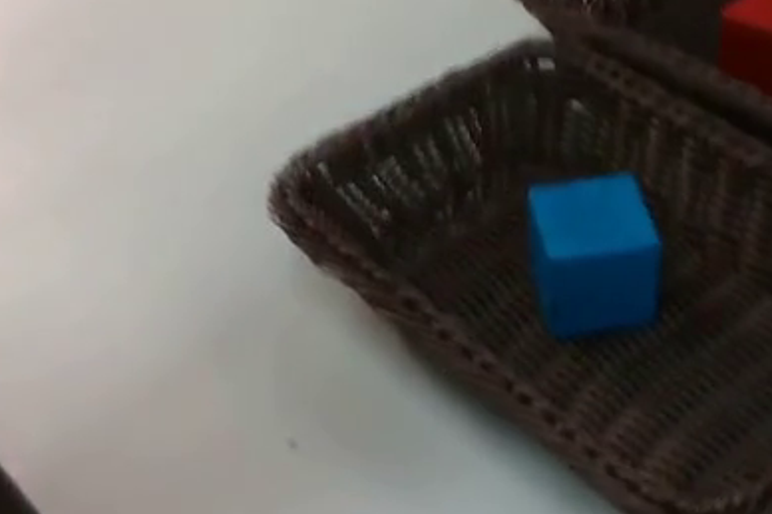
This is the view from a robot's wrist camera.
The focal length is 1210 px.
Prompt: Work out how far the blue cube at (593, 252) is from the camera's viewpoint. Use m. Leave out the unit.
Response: 0.513

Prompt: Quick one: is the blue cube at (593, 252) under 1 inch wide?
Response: no

